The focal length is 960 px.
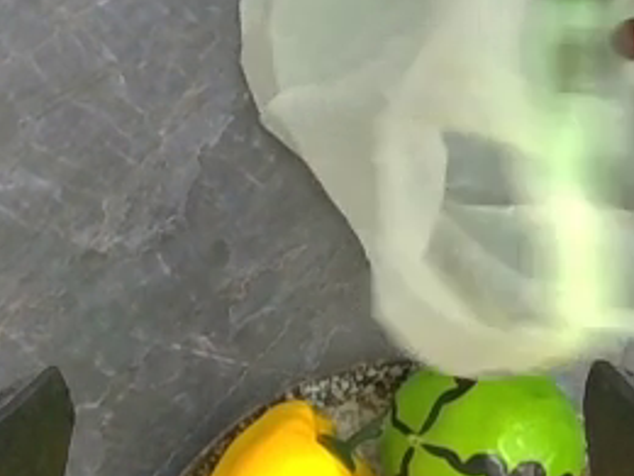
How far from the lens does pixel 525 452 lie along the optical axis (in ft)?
1.186

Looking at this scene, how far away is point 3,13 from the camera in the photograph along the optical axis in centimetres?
48.0

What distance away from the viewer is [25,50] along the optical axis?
0.476 meters

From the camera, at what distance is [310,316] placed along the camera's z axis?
1.499ft

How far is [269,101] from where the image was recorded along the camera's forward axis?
1.519ft

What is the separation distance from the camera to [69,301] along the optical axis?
17.22 inches

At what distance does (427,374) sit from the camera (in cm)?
38.9
